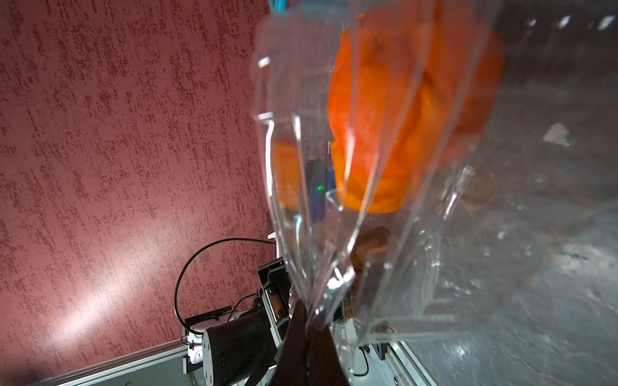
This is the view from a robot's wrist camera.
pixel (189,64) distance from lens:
54.9 centimeters.
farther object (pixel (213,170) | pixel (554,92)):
Pixel (213,170).
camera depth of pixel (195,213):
60.2 centimeters.
